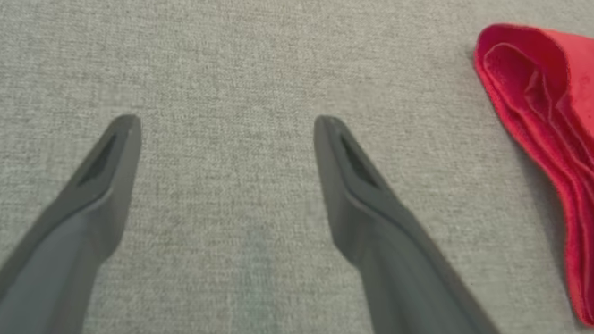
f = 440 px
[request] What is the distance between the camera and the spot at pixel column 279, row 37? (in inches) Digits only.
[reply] 6.9
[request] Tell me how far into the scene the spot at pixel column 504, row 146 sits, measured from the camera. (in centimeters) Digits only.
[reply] 18.9
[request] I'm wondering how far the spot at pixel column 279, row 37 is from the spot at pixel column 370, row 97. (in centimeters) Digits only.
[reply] 4.3
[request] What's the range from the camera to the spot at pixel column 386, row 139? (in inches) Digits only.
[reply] 6.7
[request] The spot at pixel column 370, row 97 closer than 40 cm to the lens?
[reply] yes
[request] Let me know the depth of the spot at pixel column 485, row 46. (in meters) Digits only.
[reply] 0.203
